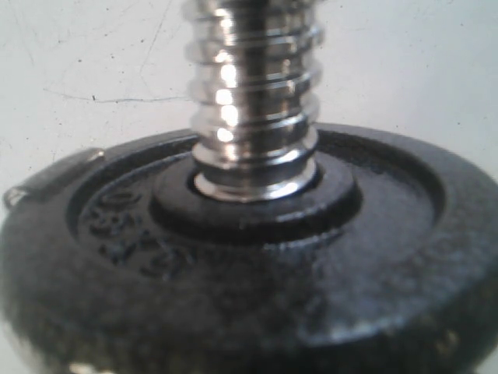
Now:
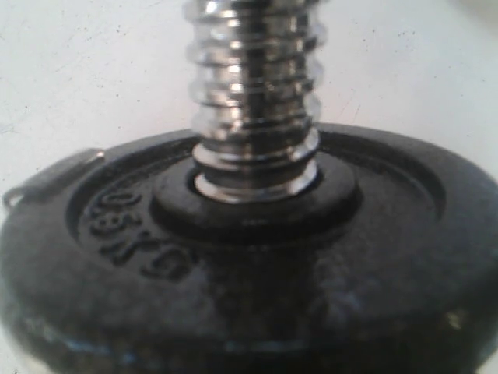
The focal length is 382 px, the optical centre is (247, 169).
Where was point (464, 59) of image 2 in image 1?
out of view
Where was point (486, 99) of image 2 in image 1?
out of view
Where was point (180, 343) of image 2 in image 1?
on the gripper
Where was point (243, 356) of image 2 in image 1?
on the gripper
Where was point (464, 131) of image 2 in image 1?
out of view
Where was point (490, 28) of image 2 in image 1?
out of view
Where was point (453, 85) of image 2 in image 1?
out of view
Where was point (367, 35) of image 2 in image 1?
out of view
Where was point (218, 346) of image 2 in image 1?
on the gripper
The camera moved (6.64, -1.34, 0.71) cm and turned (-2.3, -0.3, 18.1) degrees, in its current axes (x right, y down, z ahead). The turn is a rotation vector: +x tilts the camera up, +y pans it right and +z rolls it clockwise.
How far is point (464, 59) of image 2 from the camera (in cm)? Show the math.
In image 1: out of view, so can't triangulate
Estimated depth ~ 18.4 cm
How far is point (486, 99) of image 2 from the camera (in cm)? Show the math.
In image 1: out of view, so can't triangulate
Estimated depth ~ 18.6 cm
